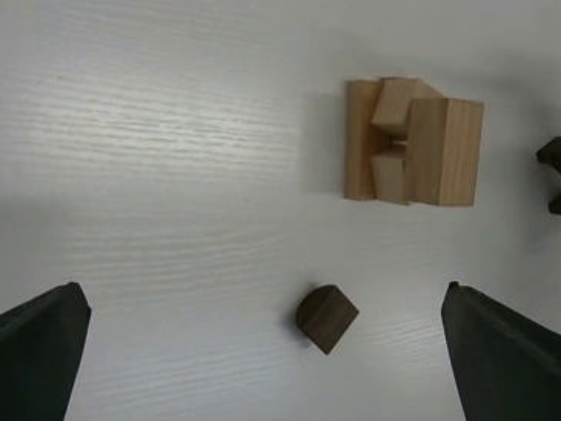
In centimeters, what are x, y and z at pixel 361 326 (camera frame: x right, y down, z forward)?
(5.6, 7.9, 40.9)

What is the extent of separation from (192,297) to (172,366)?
4.0 centimetres

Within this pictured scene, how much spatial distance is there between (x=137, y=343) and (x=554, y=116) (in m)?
0.376

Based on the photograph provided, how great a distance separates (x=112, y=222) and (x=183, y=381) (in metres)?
0.102

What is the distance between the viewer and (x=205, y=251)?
33.9cm

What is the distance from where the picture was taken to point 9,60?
0.275 m

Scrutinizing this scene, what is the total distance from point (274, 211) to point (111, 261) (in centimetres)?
10.0

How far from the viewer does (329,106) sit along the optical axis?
372 mm

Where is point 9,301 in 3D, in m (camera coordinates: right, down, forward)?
(-0.129, 0.044, 0.288)

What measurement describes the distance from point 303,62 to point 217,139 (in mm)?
72

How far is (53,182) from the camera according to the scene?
0.292m

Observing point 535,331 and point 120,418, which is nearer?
point 535,331

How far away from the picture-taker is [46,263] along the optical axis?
29.5 cm

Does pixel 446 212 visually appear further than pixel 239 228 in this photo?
Yes

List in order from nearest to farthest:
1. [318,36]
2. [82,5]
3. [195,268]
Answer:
[82,5] → [195,268] → [318,36]

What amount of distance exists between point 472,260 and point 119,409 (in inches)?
11.07

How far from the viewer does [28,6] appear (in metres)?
0.276

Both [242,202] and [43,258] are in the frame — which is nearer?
[43,258]

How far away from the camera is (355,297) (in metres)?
0.403

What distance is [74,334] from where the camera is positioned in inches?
5.58

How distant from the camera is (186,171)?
1.075ft

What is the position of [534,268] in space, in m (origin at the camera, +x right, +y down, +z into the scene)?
(0.215, 0.049, 0.505)

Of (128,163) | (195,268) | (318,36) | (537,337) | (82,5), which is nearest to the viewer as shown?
(537,337)
